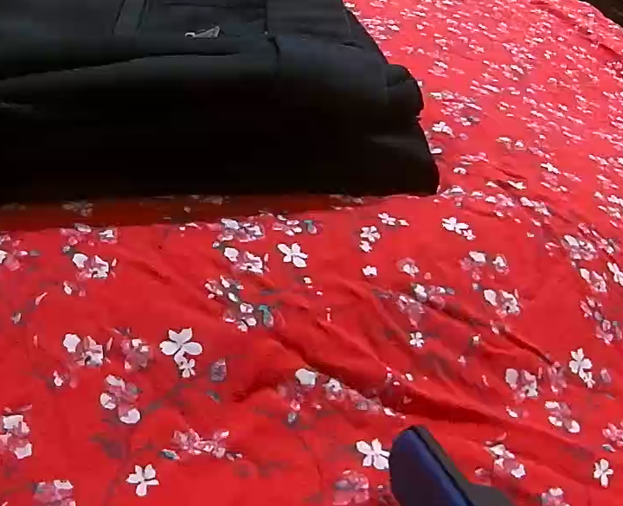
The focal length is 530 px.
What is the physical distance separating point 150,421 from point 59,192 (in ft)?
0.30

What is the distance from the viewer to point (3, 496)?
0.322ft

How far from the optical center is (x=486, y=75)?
0.36m

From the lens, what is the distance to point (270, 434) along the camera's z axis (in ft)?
0.43

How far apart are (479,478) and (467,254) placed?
0.08m

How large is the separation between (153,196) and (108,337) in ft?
0.20

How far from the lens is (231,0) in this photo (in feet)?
0.85

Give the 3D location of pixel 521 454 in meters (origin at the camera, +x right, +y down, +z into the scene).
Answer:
(0.062, 0.054, 0.135)

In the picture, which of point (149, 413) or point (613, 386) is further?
point (613, 386)

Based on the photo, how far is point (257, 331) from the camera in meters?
0.15

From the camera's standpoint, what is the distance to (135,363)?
13.3cm

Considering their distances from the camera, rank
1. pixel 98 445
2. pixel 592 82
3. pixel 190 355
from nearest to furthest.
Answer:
pixel 98 445 → pixel 190 355 → pixel 592 82

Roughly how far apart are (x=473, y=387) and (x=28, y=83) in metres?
0.17

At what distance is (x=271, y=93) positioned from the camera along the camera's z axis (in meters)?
0.17

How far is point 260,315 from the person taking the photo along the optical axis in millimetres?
151

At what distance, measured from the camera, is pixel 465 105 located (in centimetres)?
29.1

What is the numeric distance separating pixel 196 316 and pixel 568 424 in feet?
0.38

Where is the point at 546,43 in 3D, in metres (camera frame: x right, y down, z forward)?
(0.245, -0.203, 0.469)

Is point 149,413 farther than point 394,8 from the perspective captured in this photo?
No

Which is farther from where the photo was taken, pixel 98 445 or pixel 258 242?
pixel 258 242

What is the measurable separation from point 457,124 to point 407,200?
0.09 metres

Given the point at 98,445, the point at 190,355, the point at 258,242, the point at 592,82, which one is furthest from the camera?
the point at 592,82

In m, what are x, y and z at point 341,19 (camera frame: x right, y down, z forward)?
(0.020, -0.118, 0.255)
